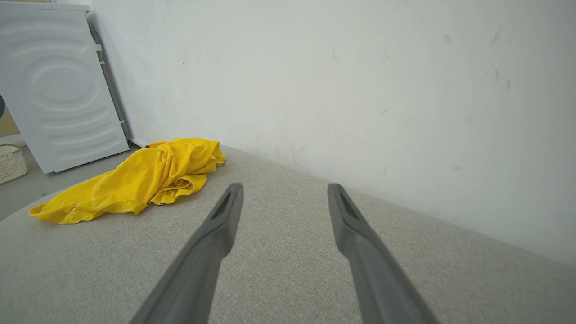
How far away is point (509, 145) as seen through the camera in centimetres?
34.8

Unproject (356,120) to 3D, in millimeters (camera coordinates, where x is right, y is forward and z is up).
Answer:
(152, 495, 130)

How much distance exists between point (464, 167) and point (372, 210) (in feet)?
0.682

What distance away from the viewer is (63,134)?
1258 mm

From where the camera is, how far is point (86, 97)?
127.8 centimetres

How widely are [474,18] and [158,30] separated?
1.018 meters

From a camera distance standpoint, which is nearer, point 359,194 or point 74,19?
point 359,194

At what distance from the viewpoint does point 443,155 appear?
0.414 m

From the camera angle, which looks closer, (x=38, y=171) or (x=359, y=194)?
(x=359, y=194)

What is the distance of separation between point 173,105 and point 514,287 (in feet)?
3.915

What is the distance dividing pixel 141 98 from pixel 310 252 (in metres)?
1.369

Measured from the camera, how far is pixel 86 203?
0.347 m

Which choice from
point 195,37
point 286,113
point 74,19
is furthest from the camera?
point 74,19

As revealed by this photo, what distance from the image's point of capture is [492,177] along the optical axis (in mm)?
378

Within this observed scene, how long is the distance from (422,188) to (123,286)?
1.712ft

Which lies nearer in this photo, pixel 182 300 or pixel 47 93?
pixel 182 300

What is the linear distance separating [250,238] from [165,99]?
3.359ft

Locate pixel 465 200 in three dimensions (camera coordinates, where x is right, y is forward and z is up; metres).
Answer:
(0.339, 0.417, -0.040)

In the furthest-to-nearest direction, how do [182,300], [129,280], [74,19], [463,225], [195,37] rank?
[74,19] > [195,37] > [463,225] > [129,280] > [182,300]

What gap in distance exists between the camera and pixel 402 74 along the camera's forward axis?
405 mm

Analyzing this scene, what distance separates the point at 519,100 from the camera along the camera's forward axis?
0.319 m

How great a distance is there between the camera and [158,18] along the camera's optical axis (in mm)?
820

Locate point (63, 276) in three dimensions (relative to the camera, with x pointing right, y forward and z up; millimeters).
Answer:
(-269, 252, -116)
